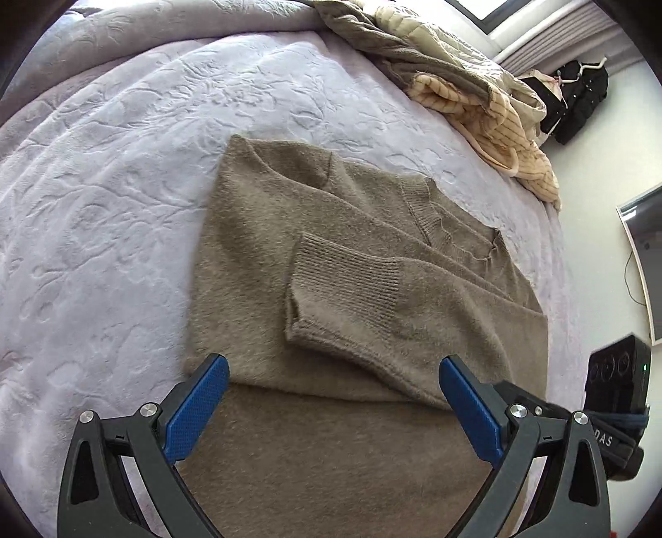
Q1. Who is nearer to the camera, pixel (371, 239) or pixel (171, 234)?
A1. pixel (171, 234)

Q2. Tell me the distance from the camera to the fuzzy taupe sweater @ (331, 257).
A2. 17.1 centimetres

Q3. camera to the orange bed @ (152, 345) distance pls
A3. I can't tell, because I don't see any orange bed.

